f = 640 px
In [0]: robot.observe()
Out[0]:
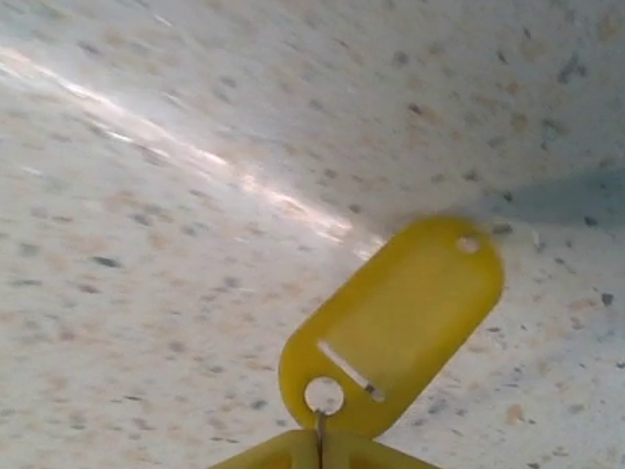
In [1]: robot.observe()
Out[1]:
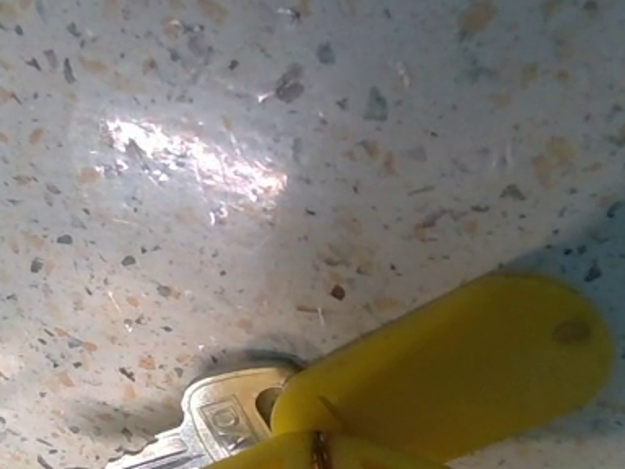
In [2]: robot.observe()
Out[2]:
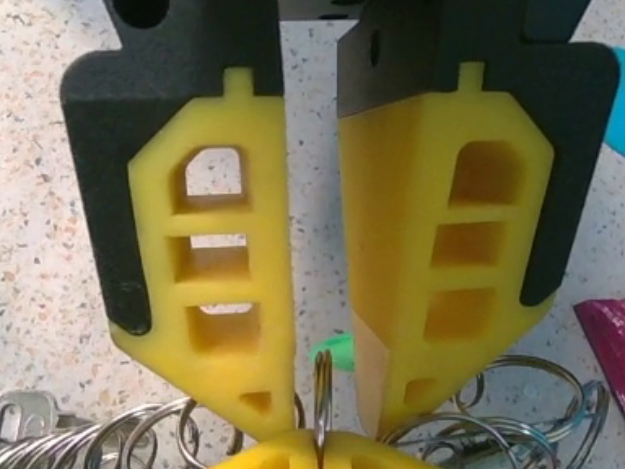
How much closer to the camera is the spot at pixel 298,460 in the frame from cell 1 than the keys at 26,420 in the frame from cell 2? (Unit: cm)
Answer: 13.7 cm
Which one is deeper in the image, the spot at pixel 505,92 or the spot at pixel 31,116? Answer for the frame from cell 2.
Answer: The spot at pixel 31,116
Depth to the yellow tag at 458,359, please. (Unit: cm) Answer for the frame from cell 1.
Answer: Roughly 8.0 cm
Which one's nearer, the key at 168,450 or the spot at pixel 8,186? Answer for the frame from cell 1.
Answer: The spot at pixel 8,186
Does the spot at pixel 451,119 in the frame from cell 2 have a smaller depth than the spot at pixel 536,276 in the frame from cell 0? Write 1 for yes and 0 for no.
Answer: 1
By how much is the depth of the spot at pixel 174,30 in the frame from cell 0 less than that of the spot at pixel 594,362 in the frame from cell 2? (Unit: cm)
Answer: 19.2 cm
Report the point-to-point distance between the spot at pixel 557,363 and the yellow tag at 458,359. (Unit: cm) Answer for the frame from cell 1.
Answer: Roughly 1.2 cm
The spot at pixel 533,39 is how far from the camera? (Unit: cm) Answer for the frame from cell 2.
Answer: Roughly 7.8 cm
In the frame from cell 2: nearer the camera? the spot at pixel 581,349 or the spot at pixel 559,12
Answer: The spot at pixel 559,12
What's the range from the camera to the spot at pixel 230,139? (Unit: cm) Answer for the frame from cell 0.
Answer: Roughly 11.9 cm
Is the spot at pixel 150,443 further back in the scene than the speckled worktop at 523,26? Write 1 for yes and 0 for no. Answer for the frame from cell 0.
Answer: 1
